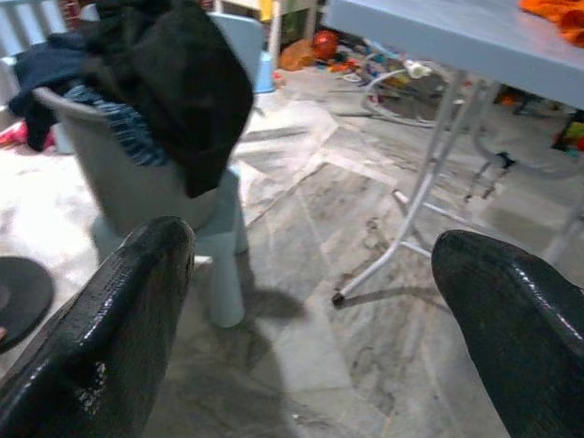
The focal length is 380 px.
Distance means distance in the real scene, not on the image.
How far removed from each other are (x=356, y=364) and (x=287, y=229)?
501 millimetres

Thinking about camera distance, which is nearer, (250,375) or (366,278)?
(250,375)

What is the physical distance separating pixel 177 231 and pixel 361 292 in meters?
1.07

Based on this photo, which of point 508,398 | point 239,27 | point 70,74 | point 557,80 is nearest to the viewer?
point 508,398

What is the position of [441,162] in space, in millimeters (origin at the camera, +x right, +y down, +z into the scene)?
(396, -151, 1003)

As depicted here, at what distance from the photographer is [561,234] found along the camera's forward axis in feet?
3.07

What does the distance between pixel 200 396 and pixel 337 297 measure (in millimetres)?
427

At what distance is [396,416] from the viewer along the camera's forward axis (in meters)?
0.86

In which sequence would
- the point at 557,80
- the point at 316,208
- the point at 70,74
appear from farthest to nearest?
1. the point at 316,208
2. the point at 70,74
3. the point at 557,80

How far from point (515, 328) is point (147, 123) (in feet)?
1.82

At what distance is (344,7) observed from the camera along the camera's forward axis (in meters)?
0.56

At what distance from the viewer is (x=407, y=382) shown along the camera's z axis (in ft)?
3.03

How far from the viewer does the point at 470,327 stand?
0.281 ft

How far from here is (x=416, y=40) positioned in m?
0.53

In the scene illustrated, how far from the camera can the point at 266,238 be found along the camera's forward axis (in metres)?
1.24

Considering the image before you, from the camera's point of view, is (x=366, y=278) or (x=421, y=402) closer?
(x=421, y=402)

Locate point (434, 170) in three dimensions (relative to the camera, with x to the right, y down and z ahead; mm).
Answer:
(380, -129, 1008)

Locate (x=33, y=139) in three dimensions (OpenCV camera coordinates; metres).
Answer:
(-0.481, -0.148, 0.706)

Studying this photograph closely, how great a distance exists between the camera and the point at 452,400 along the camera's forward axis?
0.90m

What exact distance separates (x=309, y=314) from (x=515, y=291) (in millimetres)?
995

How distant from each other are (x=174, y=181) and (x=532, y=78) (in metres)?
0.56

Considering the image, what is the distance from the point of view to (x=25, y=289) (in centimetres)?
96.9

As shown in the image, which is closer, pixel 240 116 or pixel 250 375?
pixel 240 116
